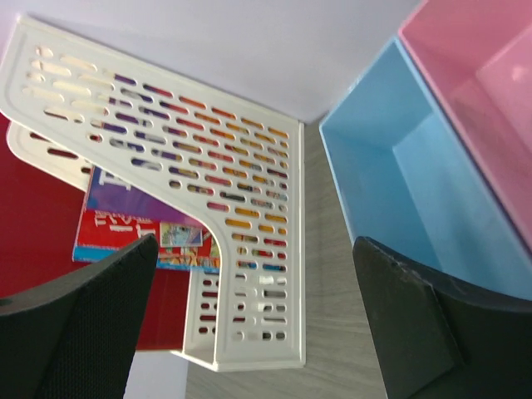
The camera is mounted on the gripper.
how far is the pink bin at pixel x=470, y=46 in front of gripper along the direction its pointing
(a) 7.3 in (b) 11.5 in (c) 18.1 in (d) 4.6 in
d

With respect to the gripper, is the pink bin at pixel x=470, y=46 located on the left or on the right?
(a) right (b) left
a

